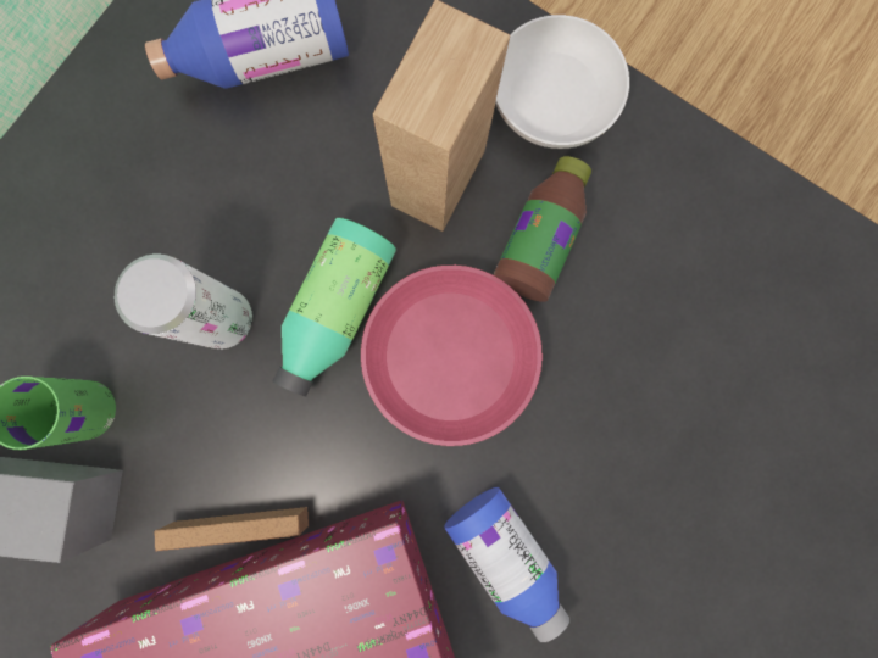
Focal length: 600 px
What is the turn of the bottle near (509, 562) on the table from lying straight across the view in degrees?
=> about 55 deg
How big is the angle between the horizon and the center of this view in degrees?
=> about 84 deg
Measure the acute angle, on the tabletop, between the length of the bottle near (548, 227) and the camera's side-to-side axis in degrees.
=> about 65 deg
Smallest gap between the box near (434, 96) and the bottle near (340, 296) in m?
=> about 0.039 m
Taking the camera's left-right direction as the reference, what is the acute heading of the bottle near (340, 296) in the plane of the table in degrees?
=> about 65 deg
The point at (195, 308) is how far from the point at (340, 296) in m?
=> about 0.112 m
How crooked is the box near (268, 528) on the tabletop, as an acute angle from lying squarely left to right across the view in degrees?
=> about 6 deg
